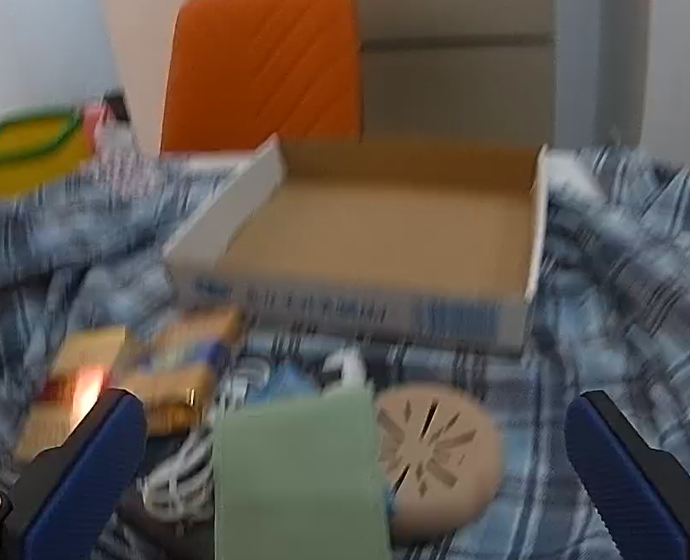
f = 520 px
[request] dist the round tan disc located at (442, 462) to the green card located at (302, 513)? [centimetres]
[reply] 7 centimeters
[request] Tell me the distance from the viewpoint to the green card located at (302, 513). [centimetres]
[reply] 18 centimeters
[request] How far away from the viewer does the point at (246, 272) sit? [centimetres]
[reply] 31 centimeters
[request] how far away is the round tan disc located at (442, 462) from the camera in this shot
[centimetres]
[reply] 22 centimeters
[request] What's the depth of the point at (357, 194) in this frame? [centimetres]
[reply] 44 centimeters
[request] Compare the depth of the point at (228, 36) and the point at (493, 209). Which is farther?
[reply] The point at (228, 36)
